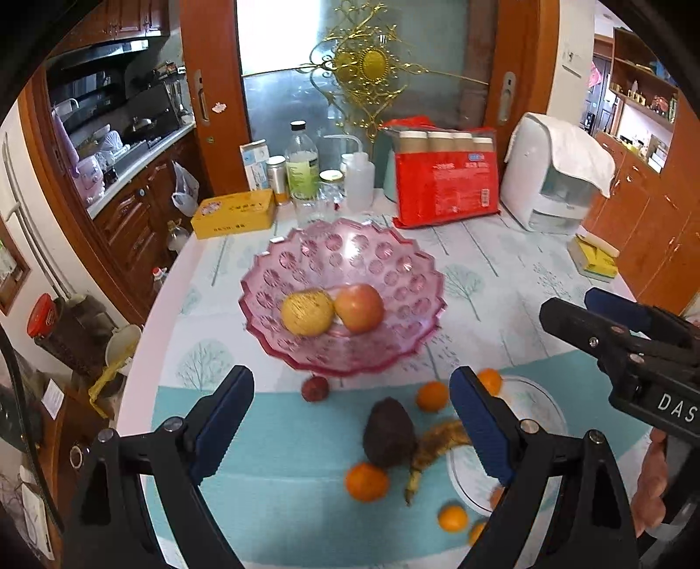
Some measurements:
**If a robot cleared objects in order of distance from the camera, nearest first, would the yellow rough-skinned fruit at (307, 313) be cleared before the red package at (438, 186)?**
Yes.

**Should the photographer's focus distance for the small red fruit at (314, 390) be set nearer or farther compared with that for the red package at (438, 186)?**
Nearer.

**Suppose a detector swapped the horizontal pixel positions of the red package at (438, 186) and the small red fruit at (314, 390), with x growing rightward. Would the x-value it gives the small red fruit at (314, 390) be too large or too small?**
Too large.

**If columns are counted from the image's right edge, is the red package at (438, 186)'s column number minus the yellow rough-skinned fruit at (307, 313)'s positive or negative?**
Negative.

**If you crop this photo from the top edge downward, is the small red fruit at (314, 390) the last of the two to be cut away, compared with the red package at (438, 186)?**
Yes.

